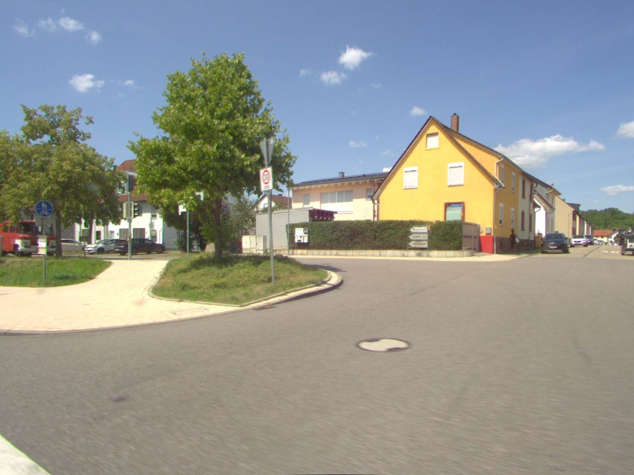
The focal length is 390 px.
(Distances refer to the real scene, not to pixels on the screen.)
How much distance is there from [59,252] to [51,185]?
13.4 feet

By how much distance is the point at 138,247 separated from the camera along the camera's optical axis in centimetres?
3573

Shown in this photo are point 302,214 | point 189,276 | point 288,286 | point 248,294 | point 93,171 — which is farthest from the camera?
point 302,214

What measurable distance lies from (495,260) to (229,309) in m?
17.3

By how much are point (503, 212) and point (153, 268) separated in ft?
77.6

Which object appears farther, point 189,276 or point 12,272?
point 12,272

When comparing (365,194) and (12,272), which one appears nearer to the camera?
(12,272)

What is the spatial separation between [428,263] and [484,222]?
334 inches

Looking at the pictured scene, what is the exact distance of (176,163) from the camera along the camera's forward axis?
14265mm

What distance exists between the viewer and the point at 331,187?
37.9 metres

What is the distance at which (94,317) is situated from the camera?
8.64m

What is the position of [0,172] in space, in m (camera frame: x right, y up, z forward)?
(-21.55, 4.26, 27.65)

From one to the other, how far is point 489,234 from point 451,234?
4752 millimetres

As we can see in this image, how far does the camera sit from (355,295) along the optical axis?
33.9ft

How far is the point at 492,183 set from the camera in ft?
84.9

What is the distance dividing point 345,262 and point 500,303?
514 inches

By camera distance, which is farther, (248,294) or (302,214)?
(302,214)

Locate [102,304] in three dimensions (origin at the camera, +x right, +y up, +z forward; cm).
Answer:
(-543, -163, 1014)

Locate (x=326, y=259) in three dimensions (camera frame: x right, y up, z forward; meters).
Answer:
(0.63, -1.32, 24.34)

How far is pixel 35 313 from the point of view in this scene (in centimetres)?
917

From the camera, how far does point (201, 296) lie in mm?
10192

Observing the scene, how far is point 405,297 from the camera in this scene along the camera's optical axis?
9.46 metres

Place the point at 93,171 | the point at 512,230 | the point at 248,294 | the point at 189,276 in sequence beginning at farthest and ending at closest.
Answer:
the point at 512,230 → the point at 93,171 → the point at 189,276 → the point at 248,294
